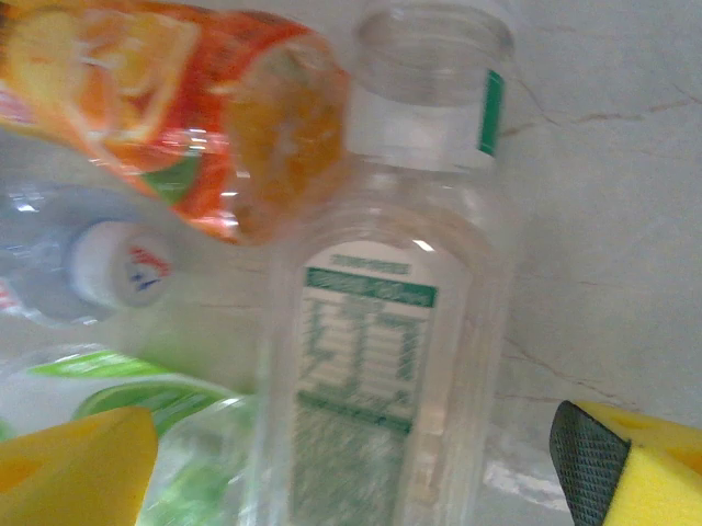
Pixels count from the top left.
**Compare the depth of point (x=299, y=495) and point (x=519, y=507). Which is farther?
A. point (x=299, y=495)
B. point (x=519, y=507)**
B. point (x=519, y=507)

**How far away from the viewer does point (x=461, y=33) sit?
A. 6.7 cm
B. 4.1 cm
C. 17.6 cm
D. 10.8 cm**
D. 10.8 cm

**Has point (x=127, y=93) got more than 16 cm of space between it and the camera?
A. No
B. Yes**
A. No

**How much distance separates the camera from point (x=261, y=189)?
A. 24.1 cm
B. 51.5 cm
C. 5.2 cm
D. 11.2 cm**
D. 11.2 cm

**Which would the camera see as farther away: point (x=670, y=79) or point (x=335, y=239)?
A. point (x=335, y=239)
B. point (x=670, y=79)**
B. point (x=670, y=79)

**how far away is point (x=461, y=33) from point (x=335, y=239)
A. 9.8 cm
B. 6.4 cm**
B. 6.4 cm

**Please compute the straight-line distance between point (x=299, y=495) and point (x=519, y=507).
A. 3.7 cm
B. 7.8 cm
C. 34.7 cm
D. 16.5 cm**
B. 7.8 cm

